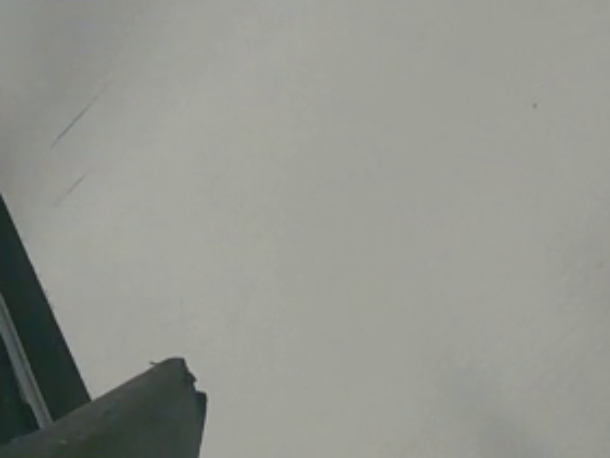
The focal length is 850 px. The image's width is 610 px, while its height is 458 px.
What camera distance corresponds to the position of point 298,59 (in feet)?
1.386

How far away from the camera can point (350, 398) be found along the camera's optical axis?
1.080ft

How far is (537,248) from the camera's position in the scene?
308 millimetres

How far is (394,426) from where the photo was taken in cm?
31.3

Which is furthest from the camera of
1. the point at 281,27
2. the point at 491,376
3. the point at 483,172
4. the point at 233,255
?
the point at 281,27

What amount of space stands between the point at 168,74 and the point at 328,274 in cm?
17.4

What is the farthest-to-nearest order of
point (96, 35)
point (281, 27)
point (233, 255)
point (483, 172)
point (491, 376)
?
point (96, 35), point (281, 27), point (233, 255), point (483, 172), point (491, 376)

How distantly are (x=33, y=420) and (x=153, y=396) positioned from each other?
0.326m

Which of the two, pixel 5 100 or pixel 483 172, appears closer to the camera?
pixel 483 172

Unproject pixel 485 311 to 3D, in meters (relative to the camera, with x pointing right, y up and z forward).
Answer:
(0.067, -0.031, 0.310)

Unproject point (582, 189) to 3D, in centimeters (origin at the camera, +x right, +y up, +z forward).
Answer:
(10.4, 1.5, 30.6)

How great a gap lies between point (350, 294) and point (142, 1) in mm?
255

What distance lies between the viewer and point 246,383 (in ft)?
1.187

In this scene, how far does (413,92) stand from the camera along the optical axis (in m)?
0.372

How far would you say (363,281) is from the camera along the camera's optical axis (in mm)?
347

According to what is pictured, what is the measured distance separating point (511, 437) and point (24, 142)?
1.162 ft

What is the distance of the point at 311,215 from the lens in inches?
14.86

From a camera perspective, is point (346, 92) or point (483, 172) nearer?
point (483, 172)

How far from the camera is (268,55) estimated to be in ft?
1.432

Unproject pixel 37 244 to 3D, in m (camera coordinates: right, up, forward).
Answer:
(-0.139, -0.009, 0.480)

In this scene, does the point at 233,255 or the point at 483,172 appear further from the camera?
the point at 233,255

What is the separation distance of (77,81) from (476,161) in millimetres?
275

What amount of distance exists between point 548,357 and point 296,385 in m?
0.107
